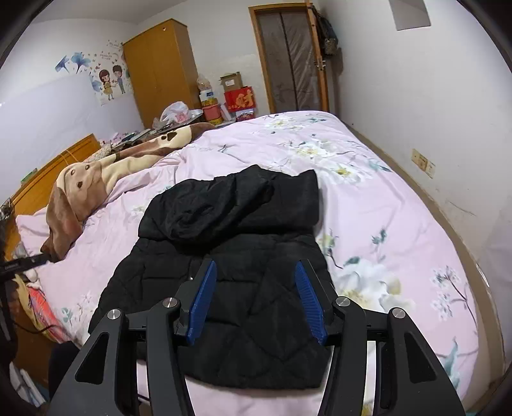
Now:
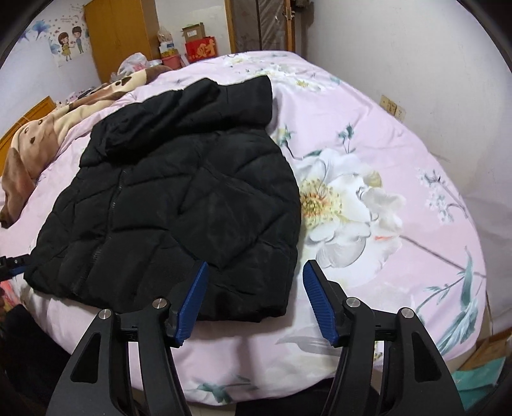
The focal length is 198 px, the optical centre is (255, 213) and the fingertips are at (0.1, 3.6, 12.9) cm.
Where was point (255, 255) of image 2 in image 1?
[306, 354]
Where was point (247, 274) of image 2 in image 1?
[300, 365]
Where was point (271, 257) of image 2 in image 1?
[316, 358]
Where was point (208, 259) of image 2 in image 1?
[274, 353]
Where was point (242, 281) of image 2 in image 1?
[296, 369]
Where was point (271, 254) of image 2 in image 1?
[316, 355]
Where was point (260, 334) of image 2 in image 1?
[303, 396]
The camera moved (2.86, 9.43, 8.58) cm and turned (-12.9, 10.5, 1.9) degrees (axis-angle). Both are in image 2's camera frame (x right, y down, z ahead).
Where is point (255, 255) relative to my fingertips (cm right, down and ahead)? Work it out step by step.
Same point in image 1: (306, 354)
Lens distortion: too large to triangulate
Depth ~ 15.7 cm
Right of the camera = (x - centre x) * depth / focal length = (255 - 255) * 15.7 / 198 = 0.0 cm
Down from the camera = (y - centre y) * depth / focal length = (255 - 213) * 15.7 / 198 = 3.3 cm
From the fingertips = (right, down, depth) - fingertips = (0.0, 3.3, 15.7) - (0.1, 3.6, 12.9) = (-0.1, -0.3, 2.8) cm
Would the fingertips close on that exact spot? no
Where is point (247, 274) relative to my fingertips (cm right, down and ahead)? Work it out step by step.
Same point in image 1: (300, 365)
Lens distortion: too large to triangulate
Depth ~ 14.6 cm
Right of the camera = (x - centre x) * depth / focal length = (247 - 255) * 14.6 / 198 = -0.6 cm
Down from the camera = (y - centre y) * depth / focal length = (274 - 213) * 14.6 / 198 = 4.5 cm
From the fingertips = (right, down, depth) - fingertips = (-0.6, 4.5, 14.6) - (0.1, 3.6, 12.9) = (-0.7, 0.9, 1.7) cm
Would the fingertips close on that exact spot? maybe
